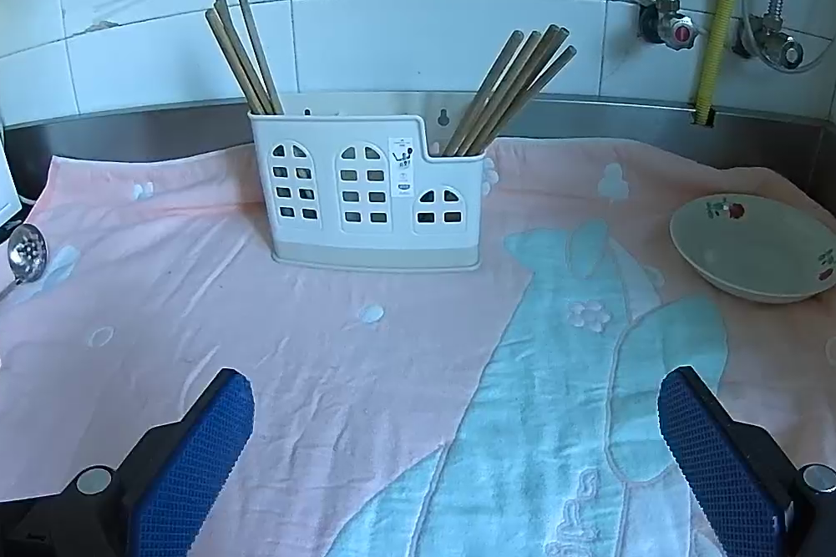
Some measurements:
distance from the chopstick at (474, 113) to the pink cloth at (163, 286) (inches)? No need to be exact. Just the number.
12
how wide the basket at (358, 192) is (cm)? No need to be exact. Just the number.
19
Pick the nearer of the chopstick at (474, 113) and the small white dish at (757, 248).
chopstick
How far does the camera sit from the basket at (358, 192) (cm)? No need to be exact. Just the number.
41
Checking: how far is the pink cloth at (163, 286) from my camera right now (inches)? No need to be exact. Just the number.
16
